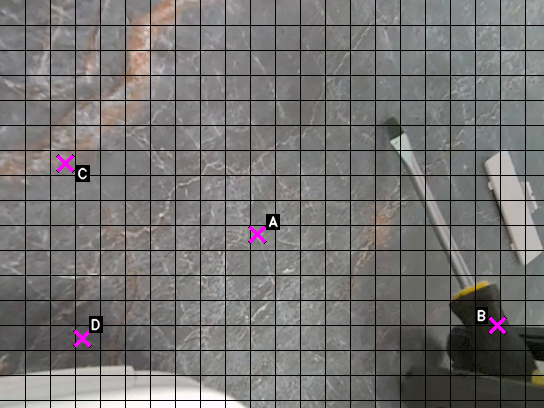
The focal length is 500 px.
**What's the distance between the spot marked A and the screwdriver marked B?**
4.4 inches.

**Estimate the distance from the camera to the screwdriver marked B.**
8.2 inches.

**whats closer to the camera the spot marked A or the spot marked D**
The spot marked D.

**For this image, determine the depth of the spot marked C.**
5.1 inches.

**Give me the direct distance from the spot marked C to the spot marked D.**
1.7 inches.

